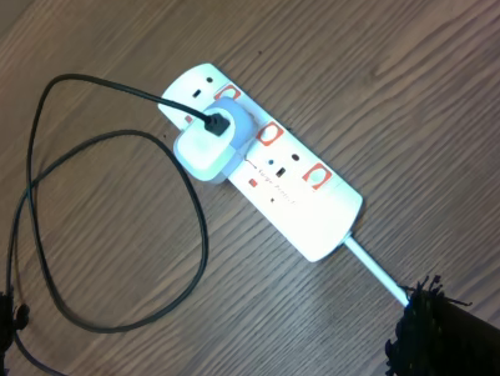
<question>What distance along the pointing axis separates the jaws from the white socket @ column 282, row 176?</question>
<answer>Approx. 22.7 centimeters.</answer>
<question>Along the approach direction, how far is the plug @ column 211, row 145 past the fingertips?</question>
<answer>23.0 centimeters from the fingertips.</answer>
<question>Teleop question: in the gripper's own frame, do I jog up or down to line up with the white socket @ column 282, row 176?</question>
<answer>Go down.</answer>
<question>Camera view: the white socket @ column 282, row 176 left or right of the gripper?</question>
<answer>Easy: right.</answer>
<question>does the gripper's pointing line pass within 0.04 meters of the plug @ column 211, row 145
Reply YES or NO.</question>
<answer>NO</answer>
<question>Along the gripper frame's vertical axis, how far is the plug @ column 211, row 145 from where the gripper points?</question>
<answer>Move the gripper 5.2 centimeters down.</answer>
